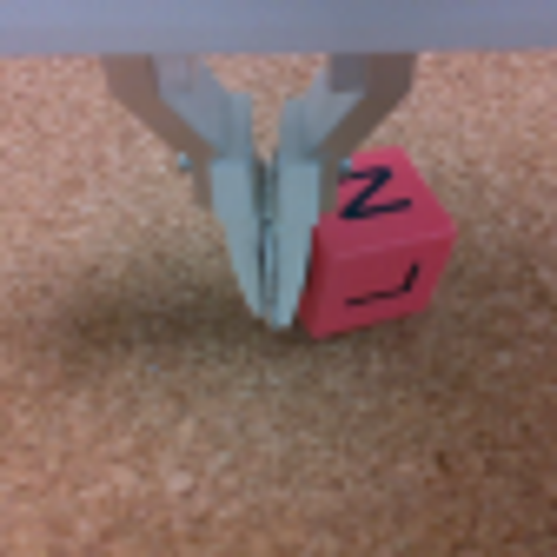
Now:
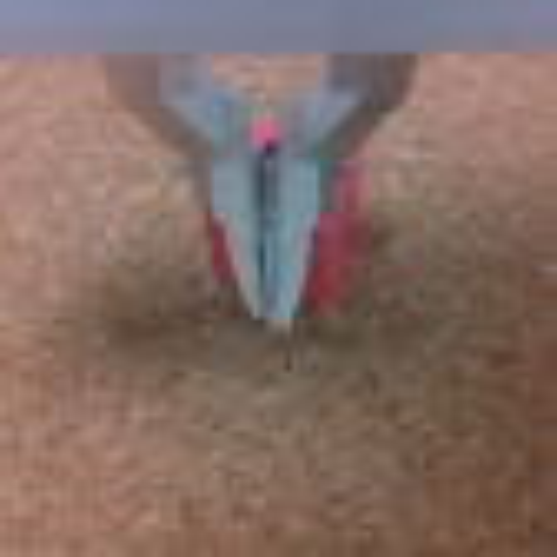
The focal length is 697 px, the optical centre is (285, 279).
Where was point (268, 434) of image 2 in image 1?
[510, 395]
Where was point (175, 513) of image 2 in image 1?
[429, 465]
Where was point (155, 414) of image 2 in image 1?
[393, 369]
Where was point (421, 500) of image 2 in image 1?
out of view
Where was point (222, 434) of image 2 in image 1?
[463, 392]
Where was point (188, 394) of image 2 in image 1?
[423, 352]
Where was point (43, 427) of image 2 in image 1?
[284, 374]
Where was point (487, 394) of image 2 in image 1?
out of view
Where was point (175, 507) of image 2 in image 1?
[428, 458]
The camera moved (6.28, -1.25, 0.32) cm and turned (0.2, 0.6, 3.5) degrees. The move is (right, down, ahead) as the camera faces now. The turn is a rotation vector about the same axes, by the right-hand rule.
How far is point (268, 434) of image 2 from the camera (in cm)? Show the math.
In image 1: (510, 395)
Lens distortion: small
Without the rotation = (510, 395) rotated by (-0.2, -0.6, -3.5) degrees = (509, 383)
Parallax in x = 509 - 268 = 241 px
Pixels from centre = 509 - 285 = 224 px
Depth = (focal length × move right - pixels from centre × move ahead) / parallax = (697 × 6.28 - 224 × 0.32) / 241 = (4377.16 - 71.68) / 241 = 4305.48 / 241 = 17.9 cm
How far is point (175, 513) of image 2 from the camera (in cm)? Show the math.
In image 1: (429, 465)
Lens distortion: small
Without the rotation = (429, 465) rotated by (-0.2, -0.6, -3.5) degrees = (433, 458)
Parallax in x = 433 - 175 = 258 px
Pixels from centre = 433 - 285 = 148 px
Depth = (focal length × move right - pixels from centre × move ahead) / parallax = (697 × 6.28 - 148 × 0.32) / 258 = (4377.16 - 47.36) / 258 = 4329.8 / 258 = 16.8 cm
